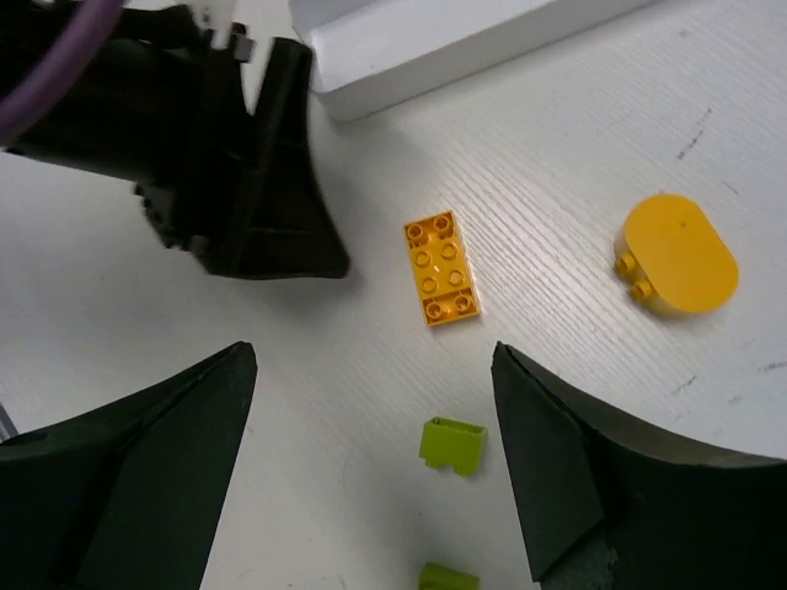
### What is the Euclidean distance from the gripper fingertips to the disc?
17.5 cm

### remaining TCP advance to the orange brick at column 440, row 269?
10.9 cm

### How far apart are the fingertips and the yellow-green brick at column 451, row 443?
12.5 cm

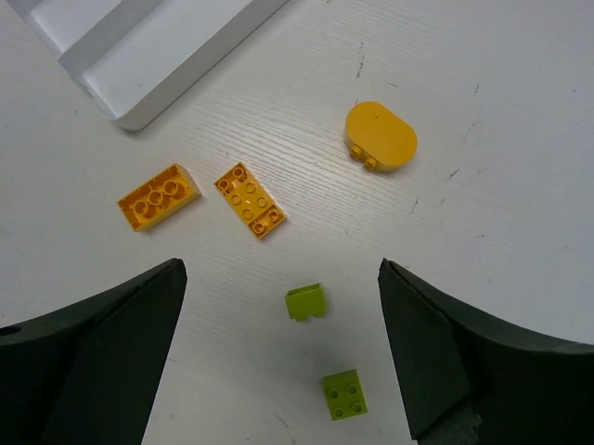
### What is the Euclidean distance from the gripper fingertips to the square green brick at column 342, row 394?
20.6 cm

### remaining TCP advance to the small green brick at column 305, row 302?
5.9 cm

